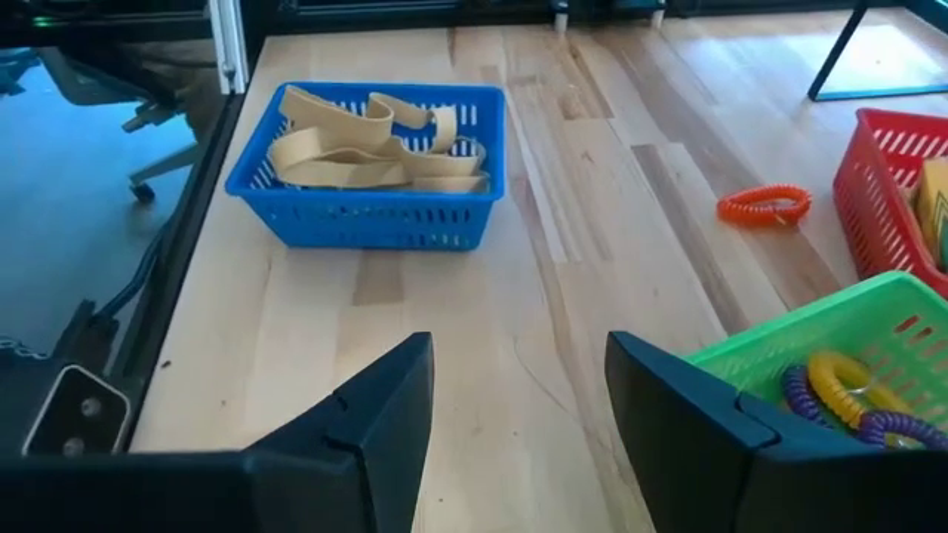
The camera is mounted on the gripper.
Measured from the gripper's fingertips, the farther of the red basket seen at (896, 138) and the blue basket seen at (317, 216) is the red basket.
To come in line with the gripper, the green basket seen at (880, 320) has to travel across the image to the left.
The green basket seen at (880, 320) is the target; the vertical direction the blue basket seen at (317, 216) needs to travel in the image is down.
